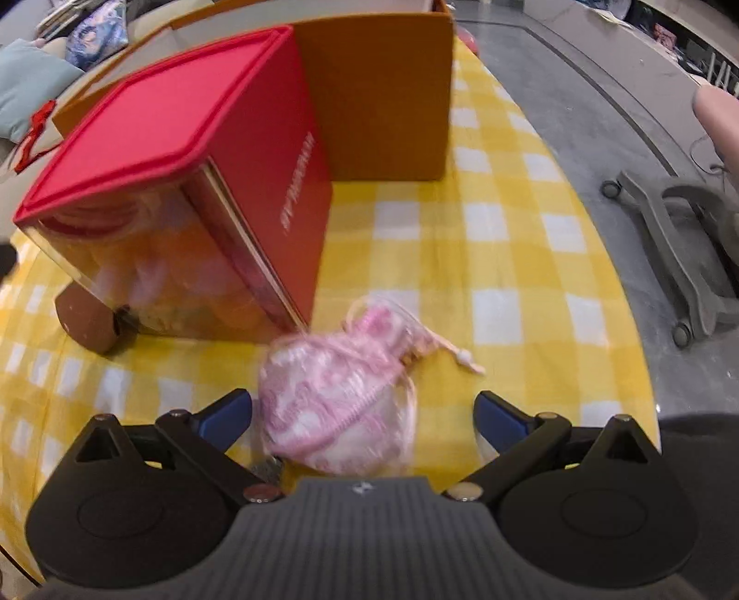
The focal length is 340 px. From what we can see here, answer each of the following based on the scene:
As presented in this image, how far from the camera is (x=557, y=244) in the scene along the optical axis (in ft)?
0.60

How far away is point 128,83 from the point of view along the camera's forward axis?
5.03 inches

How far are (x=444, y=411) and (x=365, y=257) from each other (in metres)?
0.09

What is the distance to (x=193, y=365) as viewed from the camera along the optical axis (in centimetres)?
16.9

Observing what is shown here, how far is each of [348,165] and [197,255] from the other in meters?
0.13

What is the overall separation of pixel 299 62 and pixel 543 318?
7.05 inches

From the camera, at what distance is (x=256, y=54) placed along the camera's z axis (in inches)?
4.11

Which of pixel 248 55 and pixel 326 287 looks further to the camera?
pixel 326 287

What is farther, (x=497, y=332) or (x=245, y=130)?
(x=497, y=332)

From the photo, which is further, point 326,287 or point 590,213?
point 590,213

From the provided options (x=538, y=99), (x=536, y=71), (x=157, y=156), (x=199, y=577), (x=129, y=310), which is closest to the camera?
(x=199, y=577)

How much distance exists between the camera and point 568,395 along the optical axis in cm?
14.3

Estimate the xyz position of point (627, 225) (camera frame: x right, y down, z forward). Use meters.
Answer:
(0.653, -0.214, 0.653)

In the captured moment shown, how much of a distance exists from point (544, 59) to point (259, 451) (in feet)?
5.81

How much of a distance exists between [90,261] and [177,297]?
46mm

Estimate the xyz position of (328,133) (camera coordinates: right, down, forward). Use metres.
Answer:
(-0.021, -0.105, 0.183)

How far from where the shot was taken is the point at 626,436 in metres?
0.07

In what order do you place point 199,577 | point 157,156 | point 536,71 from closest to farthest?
point 199,577 < point 157,156 < point 536,71

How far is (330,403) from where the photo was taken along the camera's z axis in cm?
12.1

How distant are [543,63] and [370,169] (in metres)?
1.55

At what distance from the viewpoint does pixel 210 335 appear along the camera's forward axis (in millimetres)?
170

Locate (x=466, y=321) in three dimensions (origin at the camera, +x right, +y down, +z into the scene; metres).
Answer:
(0.050, 0.005, 0.166)

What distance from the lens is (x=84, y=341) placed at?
0.585 ft
